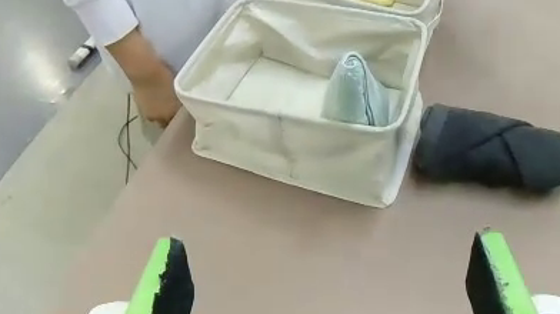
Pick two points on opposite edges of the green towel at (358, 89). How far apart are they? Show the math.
Actual span ≈ 7.4 cm
Edges: (354, 123), (363, 58)
Span in the image = sqrt((363 - 354)^2 + (123 - 58)^2) = 66 px
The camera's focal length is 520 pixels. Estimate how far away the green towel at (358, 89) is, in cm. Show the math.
Depth = focal length * actual span / span in the image = 520 * 7.4 / 66 = 58.3 cm
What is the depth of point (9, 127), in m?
1.882
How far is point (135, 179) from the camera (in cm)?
65.2
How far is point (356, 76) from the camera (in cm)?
53.5
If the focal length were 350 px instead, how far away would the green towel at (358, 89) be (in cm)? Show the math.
Depth = focal length * actual span / span in the image = 350 * 7.4 / 66 = 39.2 cm
